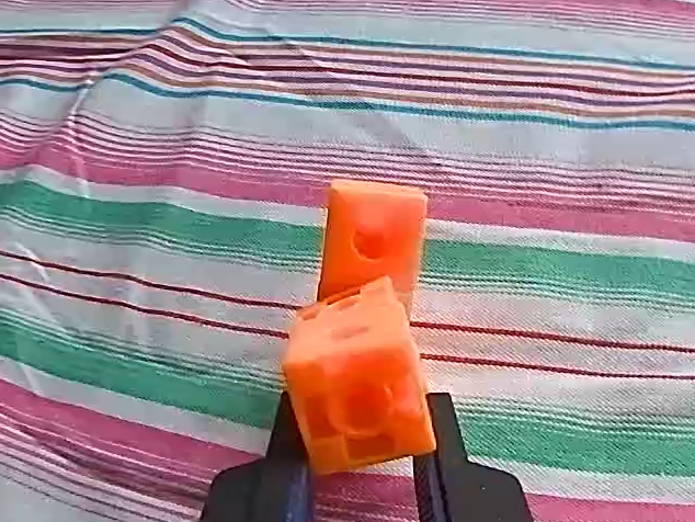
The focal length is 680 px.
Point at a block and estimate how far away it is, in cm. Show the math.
Location: (351, 365)
Endpoints: (287, 390), (419, 361)
Size in the image = sqrt((419 - 287)^2 + (390 - 361)^2) = 135 px
Physical size: about 2.0 cm
Distance = focal length * physical size / size in the image = 680 * 2.0 / 135 = 10.1 cm
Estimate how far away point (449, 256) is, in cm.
17.1
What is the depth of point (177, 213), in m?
0.19
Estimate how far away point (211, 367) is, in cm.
15.8
